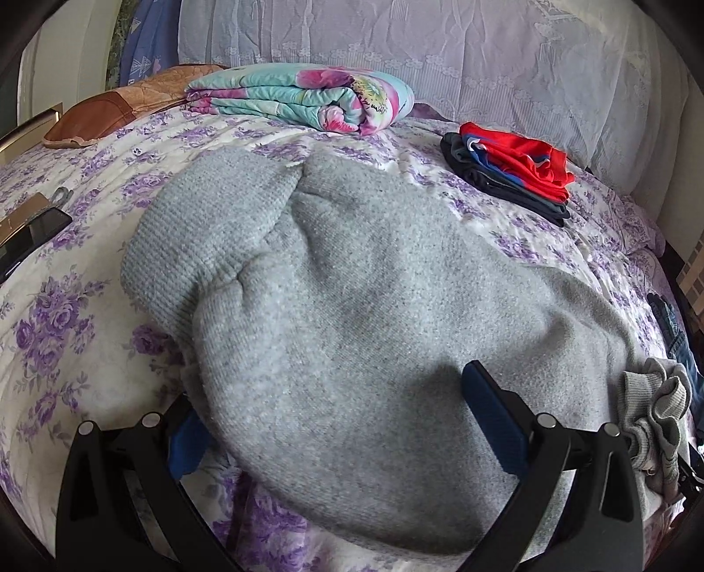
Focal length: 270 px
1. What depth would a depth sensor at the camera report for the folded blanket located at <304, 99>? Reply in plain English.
Relative to the camera, the folded blanket located at <304, 99> sits at a depth of 379 mm.
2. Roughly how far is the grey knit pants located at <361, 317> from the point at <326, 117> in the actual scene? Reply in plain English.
distance from the grey knit pants located at <361, 317> to the point at <326, 117> is roughly 405 mm
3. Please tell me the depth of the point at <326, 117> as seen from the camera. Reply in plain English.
Judging by eye, the point at <326, 117> is 375 mm from the camera.
